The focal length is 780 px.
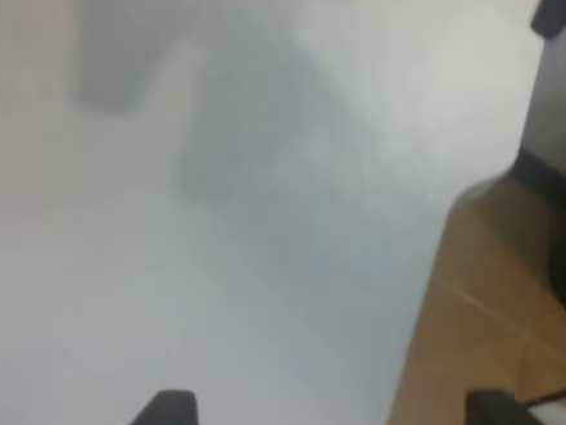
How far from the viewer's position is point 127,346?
0.763 ft

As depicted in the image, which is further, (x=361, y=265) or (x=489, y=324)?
(x=489, y=324)

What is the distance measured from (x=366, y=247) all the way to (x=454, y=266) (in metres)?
1.00

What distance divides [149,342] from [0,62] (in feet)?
0.35

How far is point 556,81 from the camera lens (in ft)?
3.99

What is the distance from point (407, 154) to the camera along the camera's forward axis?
324 mm

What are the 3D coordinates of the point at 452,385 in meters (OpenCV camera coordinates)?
(0.249, 0.255, 1.137)

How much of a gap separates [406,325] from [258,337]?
5.9 centimetres

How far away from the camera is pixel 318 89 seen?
0.32 meters

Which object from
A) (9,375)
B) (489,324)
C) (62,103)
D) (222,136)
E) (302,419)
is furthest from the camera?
(489,324)

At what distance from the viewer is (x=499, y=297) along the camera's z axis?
126.9cm

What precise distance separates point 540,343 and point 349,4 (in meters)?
1.02

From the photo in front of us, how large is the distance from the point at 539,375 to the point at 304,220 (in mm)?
1046

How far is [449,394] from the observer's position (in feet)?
3.70

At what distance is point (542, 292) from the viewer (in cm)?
131.5

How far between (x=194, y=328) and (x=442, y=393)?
3.092 feet

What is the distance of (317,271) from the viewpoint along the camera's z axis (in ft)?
0.90

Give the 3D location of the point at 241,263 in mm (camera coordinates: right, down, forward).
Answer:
(-14, 17, 264)

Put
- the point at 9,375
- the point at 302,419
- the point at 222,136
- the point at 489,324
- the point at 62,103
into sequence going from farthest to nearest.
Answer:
1. the point at 489,324
2. the point at 222,136
3. the point at 62,103
4. the point at 302,419
5. the point at 9,375

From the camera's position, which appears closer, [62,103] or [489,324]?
[62,103]

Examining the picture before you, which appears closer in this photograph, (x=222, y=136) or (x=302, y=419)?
(x=302, y=419)

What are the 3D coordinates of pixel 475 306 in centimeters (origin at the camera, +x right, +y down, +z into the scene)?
(30.8, 15.0, 123.5)

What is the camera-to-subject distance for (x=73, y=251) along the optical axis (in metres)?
0.24
